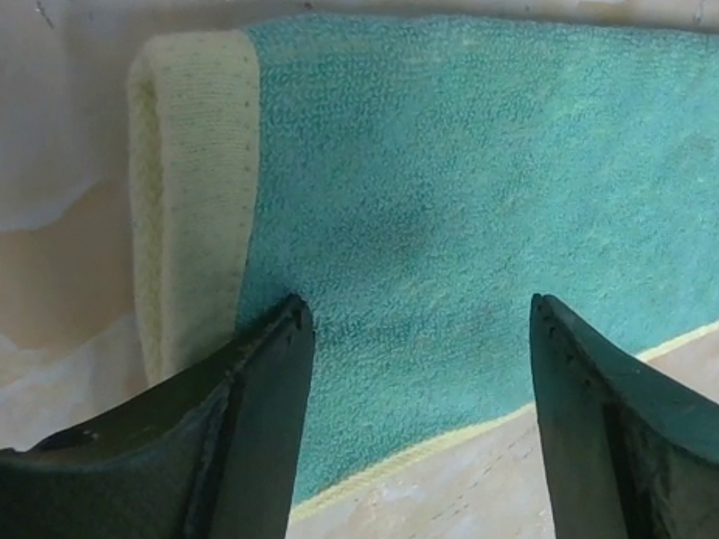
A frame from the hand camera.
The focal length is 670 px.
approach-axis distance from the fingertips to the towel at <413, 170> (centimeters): 2
